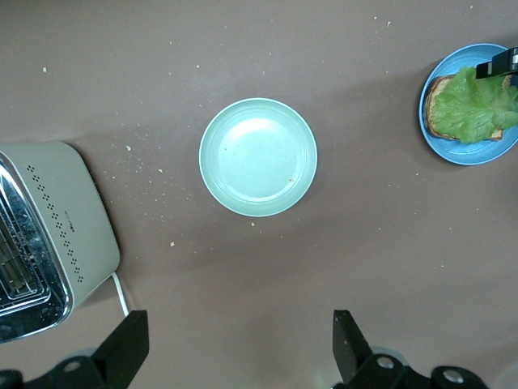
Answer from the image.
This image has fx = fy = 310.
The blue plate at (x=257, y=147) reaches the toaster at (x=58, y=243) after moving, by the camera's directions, 10.0 inches left, 5.7 inches down and 5.6 inches back.
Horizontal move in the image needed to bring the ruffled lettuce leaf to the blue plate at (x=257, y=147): left.
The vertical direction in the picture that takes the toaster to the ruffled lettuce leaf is up.
